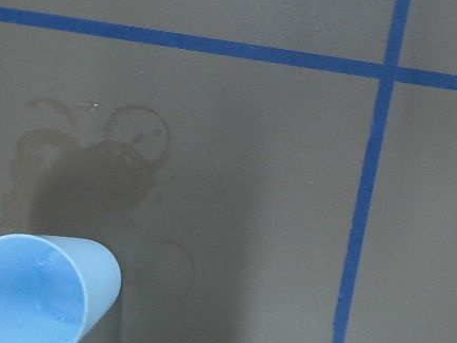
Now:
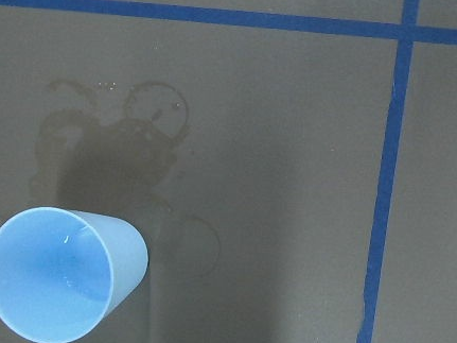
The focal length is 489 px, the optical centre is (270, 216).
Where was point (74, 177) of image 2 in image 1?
[49, 196]
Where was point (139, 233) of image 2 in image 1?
[113, 256]
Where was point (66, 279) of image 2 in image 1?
[36, 300]
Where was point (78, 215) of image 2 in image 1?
[53, 241]
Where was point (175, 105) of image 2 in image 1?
[156, 130]
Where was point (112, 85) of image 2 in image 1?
[93, 106]
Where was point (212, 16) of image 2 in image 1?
[198, 44]
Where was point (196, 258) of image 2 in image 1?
[171, 283]
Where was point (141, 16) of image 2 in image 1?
[126, 38]
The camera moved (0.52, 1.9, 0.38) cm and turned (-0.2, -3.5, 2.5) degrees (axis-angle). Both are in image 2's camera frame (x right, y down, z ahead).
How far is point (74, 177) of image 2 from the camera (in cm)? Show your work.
Match in image 1: (49, 196)
Lens distortion: small
With the camera's turn undone = (49, 196) rotated by (0.2, 3.5, -2.5) degrees = (83, 204)
Shift in y = 204 − 177 = 27 px
Pixels from centre = 204 − 216 = -12 px
Depth = (focal length × move down − pixels from centre × move ahead) / shift = (489 × 1.9 − (-12) × 0.38) / 27 = (929.1 − (-4.56)) / 27 = 933.66 / 27 = 34.6 cm
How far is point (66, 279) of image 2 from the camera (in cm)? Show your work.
Match in image 1: (36, 300)
Lens distortion: small
With the camera's turn undone = (36, 300) rotated by (0.2, 3.5, -2.5) degrees = (76, 305)
Shift in y = 305 − 279 = 26 px
Pixels from centre = 305 − 216 = 89 px
Depth = (focal length × move down − pixels from centre × move ahead) / shift = (489 × 1.9 − 89 × 0.38) / 26 = (929.1 − 33.82) / 26 = 895.28 / 26 = 34.4 cm
